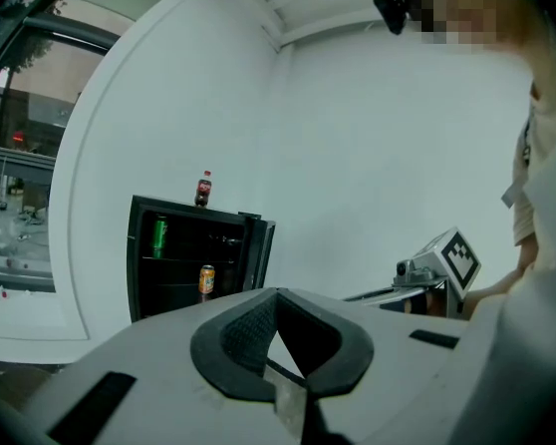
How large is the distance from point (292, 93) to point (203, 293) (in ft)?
4.486

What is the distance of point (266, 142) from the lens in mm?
967

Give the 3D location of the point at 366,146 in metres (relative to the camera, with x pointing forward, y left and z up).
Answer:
(0.653, -0.450, 0.384)

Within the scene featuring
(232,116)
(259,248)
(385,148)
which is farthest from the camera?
(232,116)

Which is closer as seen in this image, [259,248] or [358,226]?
[259,248]

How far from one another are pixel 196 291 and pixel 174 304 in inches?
4.76

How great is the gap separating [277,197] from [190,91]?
0.758 metres

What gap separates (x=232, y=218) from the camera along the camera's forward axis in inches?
18.41

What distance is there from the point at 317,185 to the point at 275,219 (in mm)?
309

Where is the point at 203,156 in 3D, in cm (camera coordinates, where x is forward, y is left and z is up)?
(69.2, 38.5, 34.5)

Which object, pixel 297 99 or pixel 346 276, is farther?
pixel 297 99

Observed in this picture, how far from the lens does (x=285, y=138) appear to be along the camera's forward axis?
0.893m

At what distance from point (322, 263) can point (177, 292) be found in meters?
0.703

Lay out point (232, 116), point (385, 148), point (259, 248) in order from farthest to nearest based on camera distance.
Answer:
point (232, 116) → point (385, 148) → point (259, 248)

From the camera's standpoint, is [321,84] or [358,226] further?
[321,84]

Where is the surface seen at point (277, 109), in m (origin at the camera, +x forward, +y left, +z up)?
(0.942, -0.001, 0.829)

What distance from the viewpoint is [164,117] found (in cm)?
49.4

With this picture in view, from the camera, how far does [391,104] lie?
0.577 meters

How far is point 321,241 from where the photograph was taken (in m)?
0.743

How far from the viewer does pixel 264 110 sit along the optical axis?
37.22 inches

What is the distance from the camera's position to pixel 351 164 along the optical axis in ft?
2.266

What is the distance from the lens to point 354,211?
674 mm

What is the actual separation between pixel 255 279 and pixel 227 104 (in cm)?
95.0
